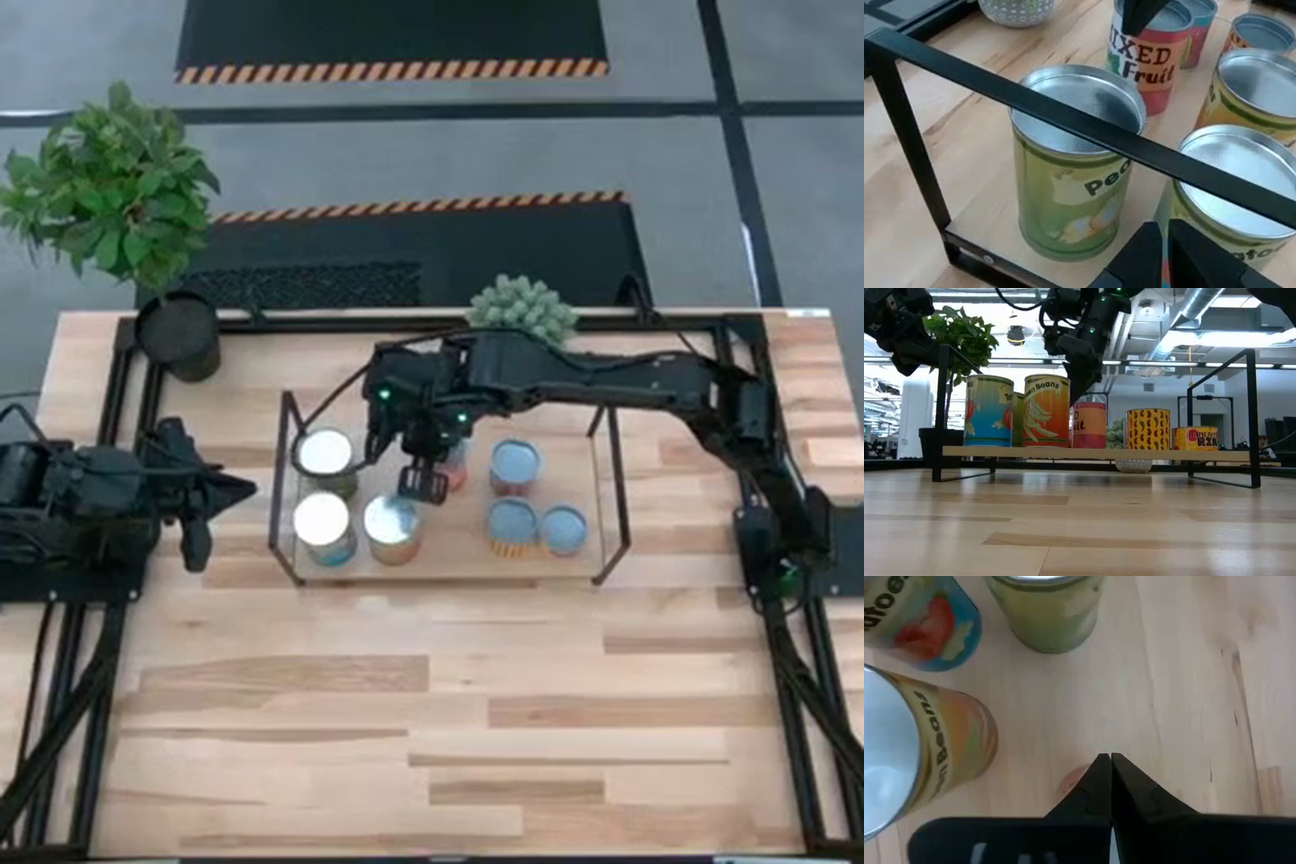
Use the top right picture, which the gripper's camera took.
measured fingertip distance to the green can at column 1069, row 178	8.6 cm
